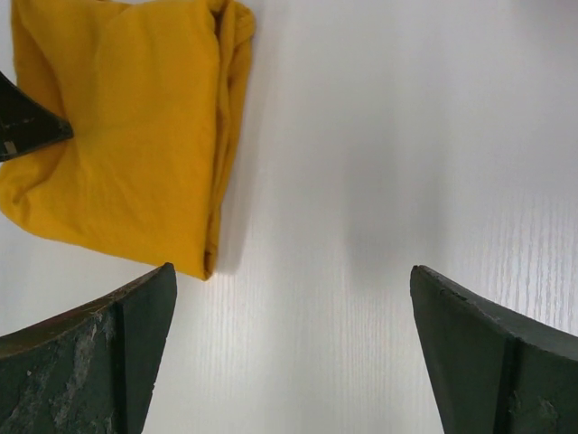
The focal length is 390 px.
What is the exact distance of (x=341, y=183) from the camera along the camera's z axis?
0.928 feet

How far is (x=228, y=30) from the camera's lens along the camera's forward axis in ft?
0.956

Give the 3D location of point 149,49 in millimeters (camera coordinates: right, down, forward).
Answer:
(-110, -133, 312)

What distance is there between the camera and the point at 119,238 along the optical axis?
1.054ft

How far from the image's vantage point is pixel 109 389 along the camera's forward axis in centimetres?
9.7

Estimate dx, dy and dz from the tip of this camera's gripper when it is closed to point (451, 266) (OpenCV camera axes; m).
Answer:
(0.106, 0.011, 0.105)

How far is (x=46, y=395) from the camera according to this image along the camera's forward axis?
0.074 m

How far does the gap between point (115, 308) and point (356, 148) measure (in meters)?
0.214

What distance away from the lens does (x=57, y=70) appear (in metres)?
0.354

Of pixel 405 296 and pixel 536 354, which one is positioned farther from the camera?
pixel 405 296

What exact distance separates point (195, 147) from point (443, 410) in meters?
0.240

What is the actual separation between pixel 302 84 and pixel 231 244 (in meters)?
0.136

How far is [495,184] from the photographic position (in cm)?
24.5

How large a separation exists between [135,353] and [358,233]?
19.3cm

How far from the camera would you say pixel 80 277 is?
14.83 inches

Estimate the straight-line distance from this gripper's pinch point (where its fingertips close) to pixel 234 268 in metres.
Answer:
0.173

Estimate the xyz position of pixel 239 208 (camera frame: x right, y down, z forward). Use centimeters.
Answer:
(-3.9, -0.7, 31.4)

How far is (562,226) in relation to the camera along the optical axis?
9.08 inches

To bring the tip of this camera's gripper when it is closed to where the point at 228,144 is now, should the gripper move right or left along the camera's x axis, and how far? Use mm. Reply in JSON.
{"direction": "left", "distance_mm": 49}

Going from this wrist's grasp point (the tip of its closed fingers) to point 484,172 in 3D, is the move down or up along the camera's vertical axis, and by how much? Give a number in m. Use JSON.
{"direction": "up", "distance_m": 0.050}

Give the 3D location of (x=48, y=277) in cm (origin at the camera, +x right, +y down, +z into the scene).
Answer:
(-23.9, 6.0, 39.3)

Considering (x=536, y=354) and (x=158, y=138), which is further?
(x=158, y=138)

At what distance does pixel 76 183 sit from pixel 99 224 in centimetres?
5.2

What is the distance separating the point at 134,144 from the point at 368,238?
20.0cm

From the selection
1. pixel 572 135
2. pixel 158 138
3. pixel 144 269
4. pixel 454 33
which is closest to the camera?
pixel 572 135

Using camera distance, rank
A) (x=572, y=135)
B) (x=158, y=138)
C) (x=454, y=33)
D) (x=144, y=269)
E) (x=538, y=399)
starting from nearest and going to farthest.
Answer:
(x=538, y=399) → (x=572, y=135) → (x=454, y=33) → (x=158, y=138) → (x=144, y=269)

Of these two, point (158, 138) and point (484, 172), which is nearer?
point (484, 172)
